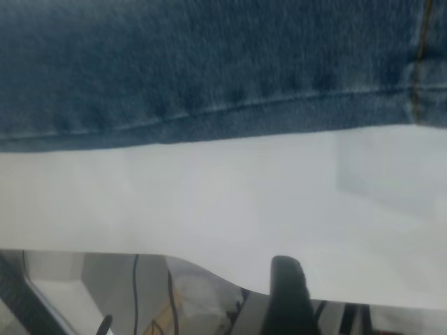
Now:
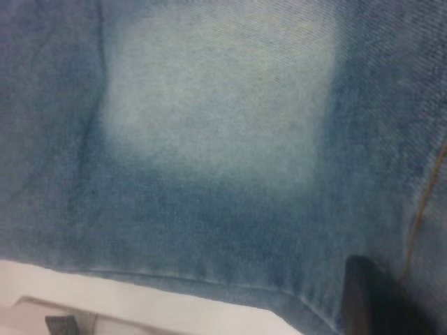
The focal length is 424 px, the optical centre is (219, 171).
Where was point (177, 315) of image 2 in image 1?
[67, 236]
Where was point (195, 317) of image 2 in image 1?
[88, 233]
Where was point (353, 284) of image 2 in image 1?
on the gripper
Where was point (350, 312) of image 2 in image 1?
on the gripper
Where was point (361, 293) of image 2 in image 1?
on the gripper
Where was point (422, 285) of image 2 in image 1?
on the gripper
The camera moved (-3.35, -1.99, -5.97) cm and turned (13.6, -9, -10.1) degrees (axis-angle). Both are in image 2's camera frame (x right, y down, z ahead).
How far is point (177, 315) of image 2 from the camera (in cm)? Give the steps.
In image 1: (67, 236)
Lens distortion: small
Corrected for the turn = (67, 236) rotated by (-13.6, 9, 10.1) degrees = (114, 316)
Shift in x = 114 − 177 = -63 px
Pixels from centre = 114 − 219 = -105 px
Depth = (focal length × move right − pixels from centre × move ahead) ÷ shift = (424 × (-3.35) − (-105) × (-5.97)) ÷ (-63) = (-1420.4 − 626.85) ÷ (-63) = -2047.25 ÷ (-63) = 32.5 cm
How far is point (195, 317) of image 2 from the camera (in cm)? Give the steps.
In image 1: (88, 233)
Lens distortion: small
Corrected for the turn = (88, 233) rotated by (-13.6, 9, 10.1) degrees = (135, 317)
Shift in x = 135 − 195 = -60 px
Pixels from centre = 135 − 219 = -84 px
Depth = (focal length × move right − pixels from centre × move ahead) ÷ shift = (424 × (-3.35) − (-84) × (-5.97)) ÷ (-60) = (-1420.4 − 501.48) ÷ (-60) = -1921.88 ÷ (-60) = 32.0 cm
